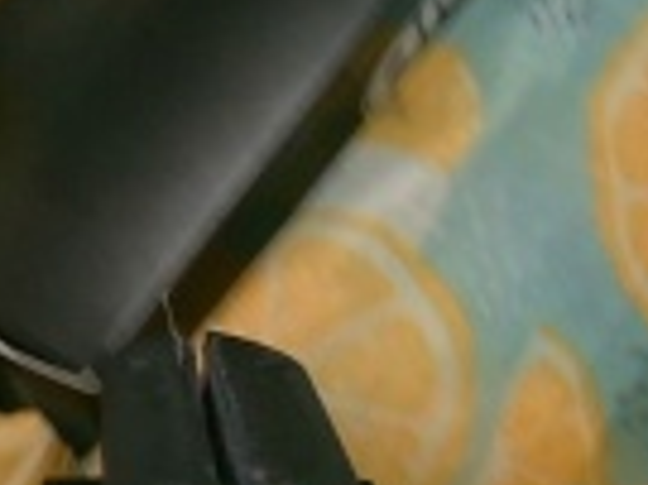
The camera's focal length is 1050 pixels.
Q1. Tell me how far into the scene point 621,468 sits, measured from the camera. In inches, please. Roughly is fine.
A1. 5 in.

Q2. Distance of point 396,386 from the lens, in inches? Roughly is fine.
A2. 5 in.

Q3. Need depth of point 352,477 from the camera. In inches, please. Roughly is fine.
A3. 3 in.

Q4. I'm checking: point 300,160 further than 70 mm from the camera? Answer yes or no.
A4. Yes.

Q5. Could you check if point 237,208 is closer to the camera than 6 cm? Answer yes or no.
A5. No.

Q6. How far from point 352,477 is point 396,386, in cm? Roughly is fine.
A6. 3 cm.

